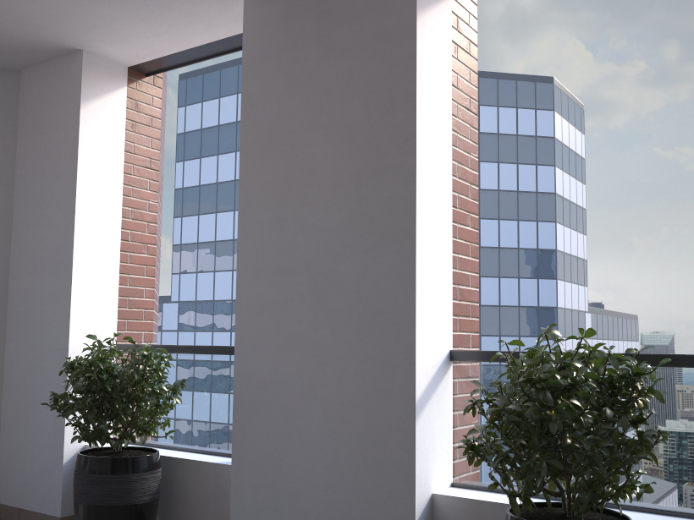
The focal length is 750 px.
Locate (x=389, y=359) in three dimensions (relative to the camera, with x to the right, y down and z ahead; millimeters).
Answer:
(180, 423, 3180)

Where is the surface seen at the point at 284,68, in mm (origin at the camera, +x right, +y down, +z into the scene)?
(-304, -932, 3662)

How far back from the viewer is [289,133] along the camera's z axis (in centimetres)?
361

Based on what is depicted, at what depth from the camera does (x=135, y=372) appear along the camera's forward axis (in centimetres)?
371

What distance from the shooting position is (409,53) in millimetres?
3281

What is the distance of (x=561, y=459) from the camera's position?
2506 millimetres

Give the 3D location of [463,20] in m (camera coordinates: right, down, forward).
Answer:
(0.57, -1.17, 3.70)

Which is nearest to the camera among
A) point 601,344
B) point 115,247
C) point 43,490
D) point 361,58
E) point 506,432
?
point 601,344

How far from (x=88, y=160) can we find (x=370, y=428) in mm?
2541

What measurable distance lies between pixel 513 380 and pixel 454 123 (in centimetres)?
152

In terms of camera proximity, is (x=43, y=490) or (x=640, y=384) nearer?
(x=640, y=384)

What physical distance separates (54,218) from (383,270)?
2.38 meters

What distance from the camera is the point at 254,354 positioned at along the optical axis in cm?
359

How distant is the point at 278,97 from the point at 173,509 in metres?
2.23

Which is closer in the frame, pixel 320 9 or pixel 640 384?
pixel 640 384

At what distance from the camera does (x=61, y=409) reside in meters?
3.81

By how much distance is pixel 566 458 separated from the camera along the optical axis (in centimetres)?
249

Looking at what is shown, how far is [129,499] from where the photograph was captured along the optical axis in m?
3.66

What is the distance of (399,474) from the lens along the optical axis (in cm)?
310

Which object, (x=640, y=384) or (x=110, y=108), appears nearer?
(x=640, y=384)

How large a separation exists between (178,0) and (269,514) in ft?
8.64

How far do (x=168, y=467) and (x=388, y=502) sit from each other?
147 centimetres

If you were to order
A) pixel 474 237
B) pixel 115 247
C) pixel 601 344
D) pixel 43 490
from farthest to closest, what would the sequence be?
pixel 115 247, pixel 43 490, pixel 474 237, pixel 601 344
